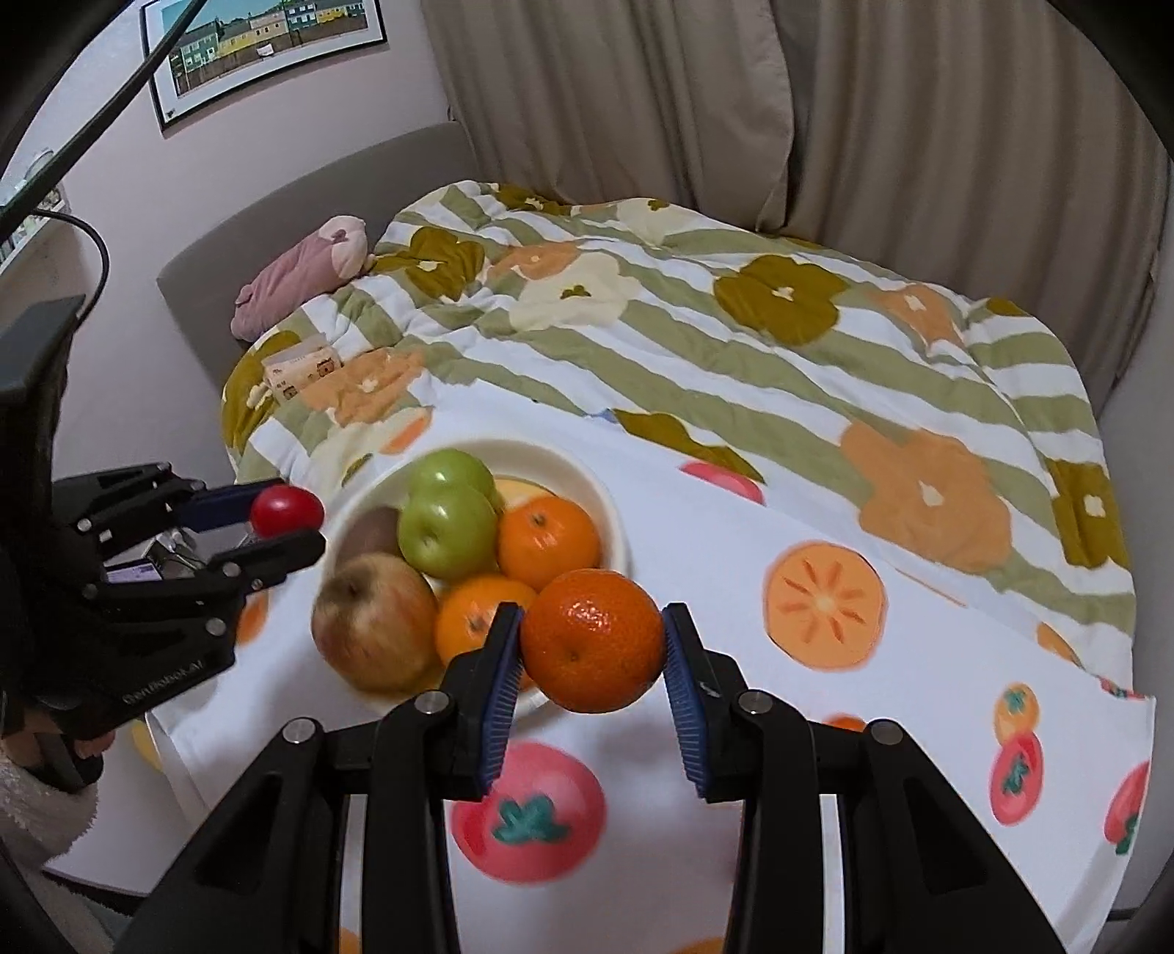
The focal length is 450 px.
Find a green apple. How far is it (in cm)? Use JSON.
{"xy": [446, 534], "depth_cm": 21.5}
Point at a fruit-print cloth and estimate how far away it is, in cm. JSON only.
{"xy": [593, 849], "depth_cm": 17.4}
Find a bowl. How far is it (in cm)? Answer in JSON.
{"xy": [548, 468], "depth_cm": 29.6}
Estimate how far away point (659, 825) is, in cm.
17.9
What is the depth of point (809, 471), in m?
0.50
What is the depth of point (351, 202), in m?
0.92
